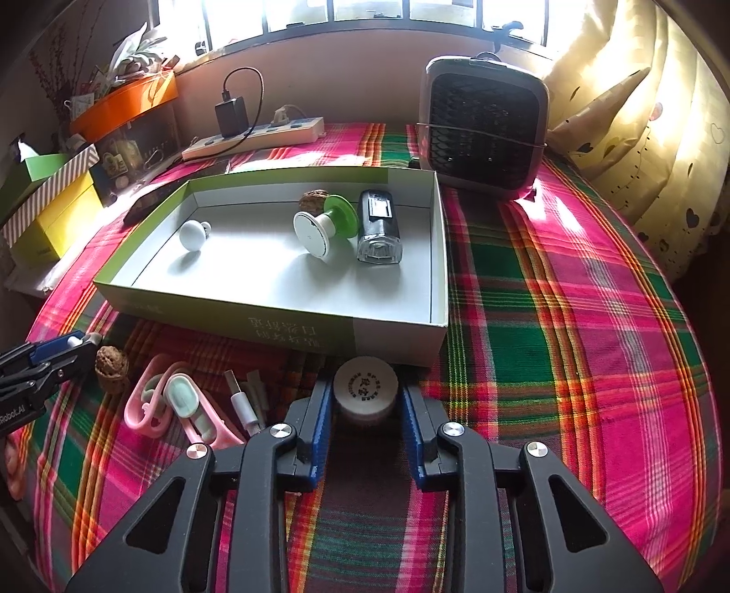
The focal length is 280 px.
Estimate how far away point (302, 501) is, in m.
0.10
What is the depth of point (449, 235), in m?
0.20
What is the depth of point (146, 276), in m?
0.19
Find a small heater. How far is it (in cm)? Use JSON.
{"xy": [482, 112], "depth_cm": 17.6}
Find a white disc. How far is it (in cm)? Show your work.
Pixel: (366, 383)
Edge pixels: (365, 356), (365, 424)
Size in the image = 424 - 356 = 68 px
Real size ≈ 2.9 cm
Distance from the camera = focal length * real size / size in the image = 280 * 2.9 / 68 = 11.9 cm
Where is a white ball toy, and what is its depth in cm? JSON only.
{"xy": [194, 233], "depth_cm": 18.8}
